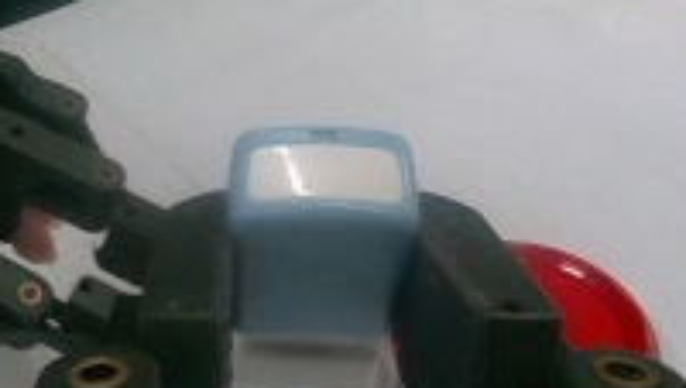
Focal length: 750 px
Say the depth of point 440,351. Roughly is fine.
Approximately 3 in.
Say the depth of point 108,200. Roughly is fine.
Approximately 7 in.
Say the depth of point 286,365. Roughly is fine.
Approximately 4 in.
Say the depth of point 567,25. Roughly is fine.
Approximately 16 in.
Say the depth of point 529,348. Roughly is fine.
Approximately 3 in.
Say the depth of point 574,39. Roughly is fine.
Approximately 16 in.
